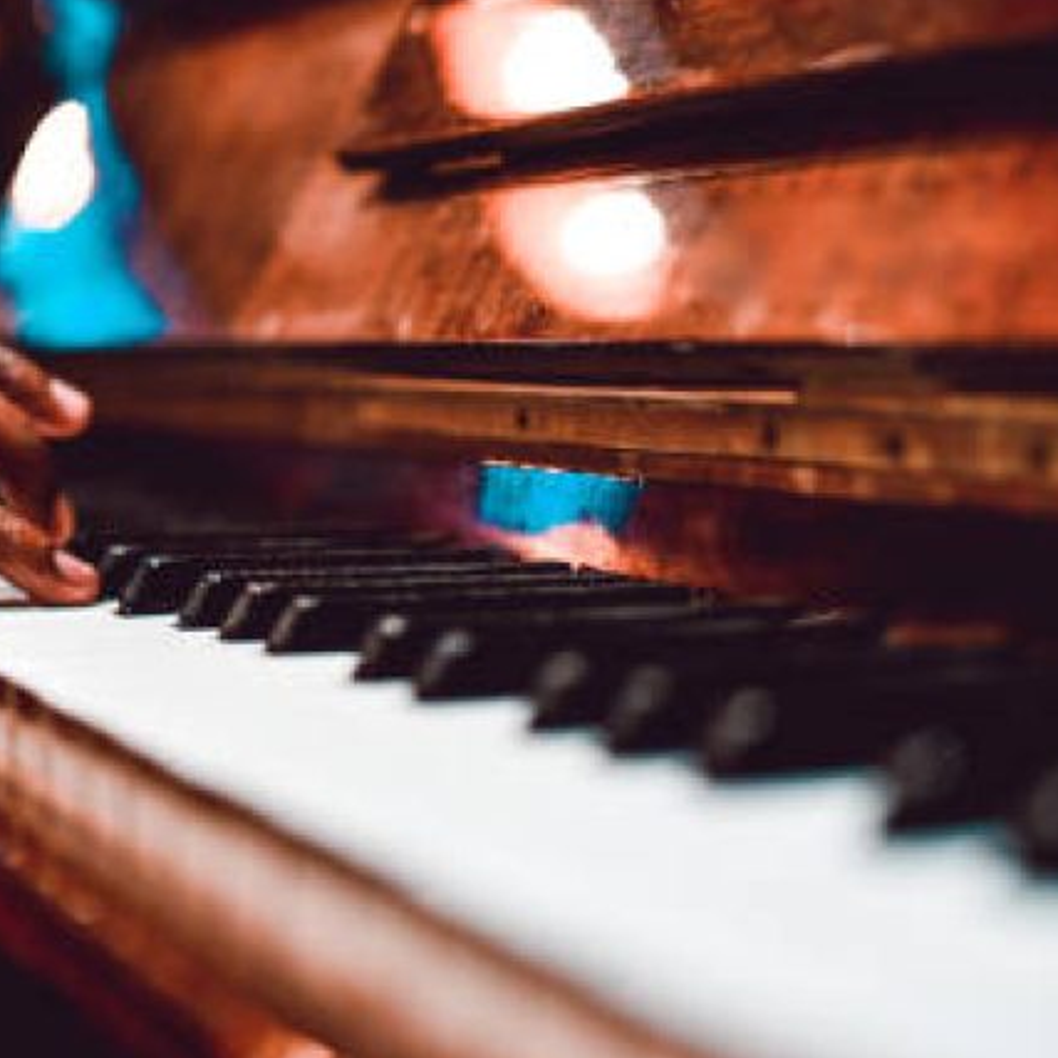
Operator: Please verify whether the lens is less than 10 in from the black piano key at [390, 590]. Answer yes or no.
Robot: no
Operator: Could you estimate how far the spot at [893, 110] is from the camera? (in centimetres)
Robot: Its depth is about 65.7 cm.
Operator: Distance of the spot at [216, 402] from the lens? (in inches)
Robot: I'd estimate 34.5 in.
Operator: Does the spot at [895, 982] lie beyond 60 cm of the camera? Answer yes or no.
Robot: no
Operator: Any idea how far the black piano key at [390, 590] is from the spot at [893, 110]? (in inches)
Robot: Approximately 5.9 in.
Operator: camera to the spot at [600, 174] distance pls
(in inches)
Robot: 29.4 in or so.
